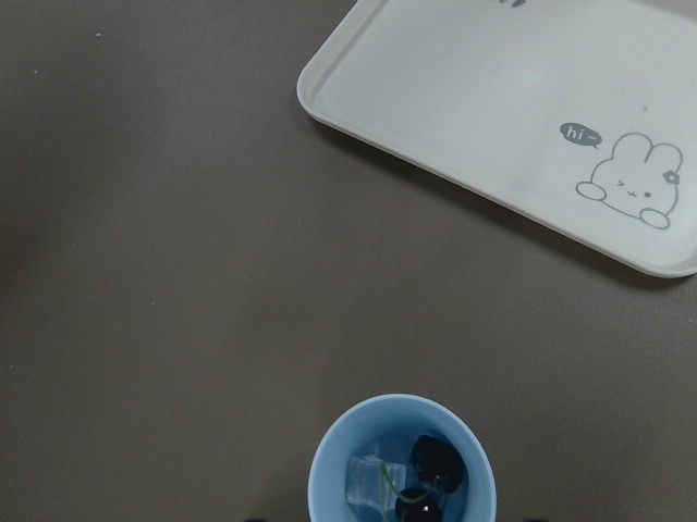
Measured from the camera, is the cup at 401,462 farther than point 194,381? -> Nope
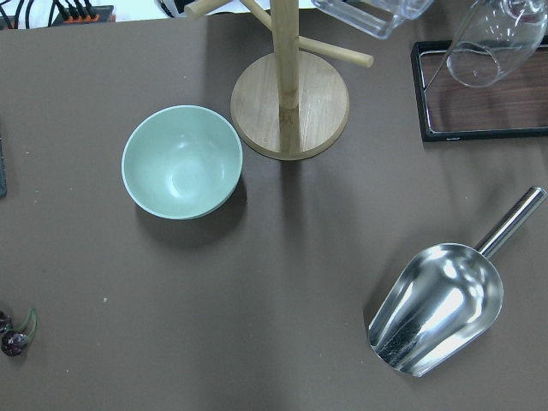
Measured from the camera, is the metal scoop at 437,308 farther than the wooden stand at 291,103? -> Nope
